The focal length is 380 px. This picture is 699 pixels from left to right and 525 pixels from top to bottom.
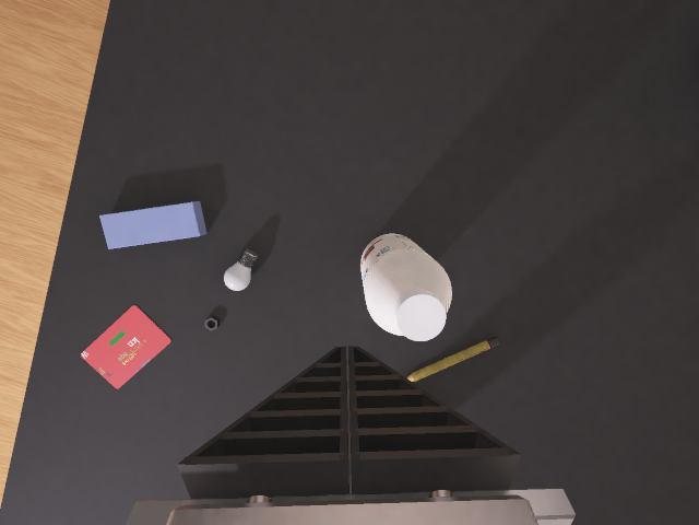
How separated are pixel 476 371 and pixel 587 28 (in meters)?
0.345

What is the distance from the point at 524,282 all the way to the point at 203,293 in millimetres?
332

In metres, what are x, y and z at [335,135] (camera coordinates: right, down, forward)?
(-0.013, -0.122, 0.362)

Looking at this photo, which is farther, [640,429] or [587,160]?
[640,429]

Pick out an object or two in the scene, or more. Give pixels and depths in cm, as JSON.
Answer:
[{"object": "block", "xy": [153, 224], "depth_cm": 35.9}, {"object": "bottle", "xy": [404, 288], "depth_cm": 24.8}, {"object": "nut", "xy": [209, 325], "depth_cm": 39.6}, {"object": "pen", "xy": [453, 359], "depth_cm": 39.9}, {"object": "card", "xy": [126, 347], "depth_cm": 40.3}, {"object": "bulb", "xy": [240, 271], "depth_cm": 36.6}]

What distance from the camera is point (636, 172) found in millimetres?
370

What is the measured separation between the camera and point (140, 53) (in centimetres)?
34.7

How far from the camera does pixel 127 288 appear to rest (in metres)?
0.391

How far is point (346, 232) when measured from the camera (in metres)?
0.380

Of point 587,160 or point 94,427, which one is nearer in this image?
point 587,160

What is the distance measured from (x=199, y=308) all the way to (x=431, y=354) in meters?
0.251

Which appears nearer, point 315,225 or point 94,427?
point 315,225

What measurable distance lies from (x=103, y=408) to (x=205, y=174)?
0.284 meters

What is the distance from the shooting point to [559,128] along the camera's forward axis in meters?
0.361

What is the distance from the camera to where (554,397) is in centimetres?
41.7

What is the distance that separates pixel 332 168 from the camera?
0.368 meters

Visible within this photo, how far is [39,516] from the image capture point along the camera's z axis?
44.6 centimetres

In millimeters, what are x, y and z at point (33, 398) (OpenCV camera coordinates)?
(-347, 149, 416)
